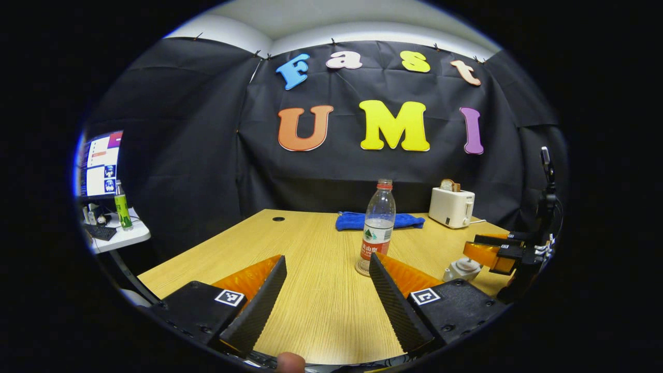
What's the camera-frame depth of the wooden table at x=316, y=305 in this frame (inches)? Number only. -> 8.0
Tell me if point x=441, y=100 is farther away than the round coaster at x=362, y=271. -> yes
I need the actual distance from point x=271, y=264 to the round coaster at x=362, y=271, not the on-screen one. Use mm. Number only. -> 250
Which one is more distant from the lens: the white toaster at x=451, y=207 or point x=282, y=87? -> point x=282, y=87
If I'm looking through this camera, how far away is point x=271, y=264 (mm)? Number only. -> 120
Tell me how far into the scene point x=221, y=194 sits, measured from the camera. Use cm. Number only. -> 71.5
